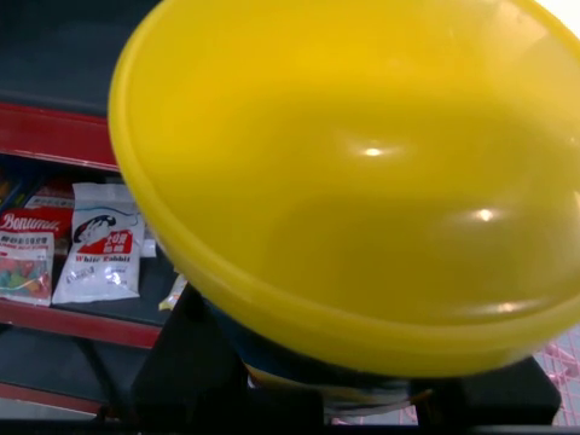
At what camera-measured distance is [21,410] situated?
0.949 meters

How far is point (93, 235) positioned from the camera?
0.666 m

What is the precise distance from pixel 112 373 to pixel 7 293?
405mm

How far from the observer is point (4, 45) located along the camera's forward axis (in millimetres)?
351

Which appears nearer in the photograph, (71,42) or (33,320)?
(71,42)

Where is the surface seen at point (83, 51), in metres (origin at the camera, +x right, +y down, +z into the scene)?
(-0.186, -0.150, 0.354)

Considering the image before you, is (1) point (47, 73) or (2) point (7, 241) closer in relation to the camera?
(1) point (47, 73)

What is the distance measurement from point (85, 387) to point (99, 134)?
2.804ft

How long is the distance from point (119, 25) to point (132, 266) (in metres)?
0.389

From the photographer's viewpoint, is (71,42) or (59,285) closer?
(71,42)

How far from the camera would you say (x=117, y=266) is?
0.649 meters

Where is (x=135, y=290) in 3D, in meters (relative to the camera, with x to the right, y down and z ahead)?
(-0.253, 0.120, 0.646)

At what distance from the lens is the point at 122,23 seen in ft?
1.291

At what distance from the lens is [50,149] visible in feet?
1.018

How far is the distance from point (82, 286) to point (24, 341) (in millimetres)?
511

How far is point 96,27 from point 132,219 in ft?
1.206

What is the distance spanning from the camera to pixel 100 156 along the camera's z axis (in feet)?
1.010

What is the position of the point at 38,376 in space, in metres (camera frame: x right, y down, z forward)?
(-0.605, 0.381, 0.940)

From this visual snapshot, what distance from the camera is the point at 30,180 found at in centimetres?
75.2

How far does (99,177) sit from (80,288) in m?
0.237

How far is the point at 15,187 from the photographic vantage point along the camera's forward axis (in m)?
0.733
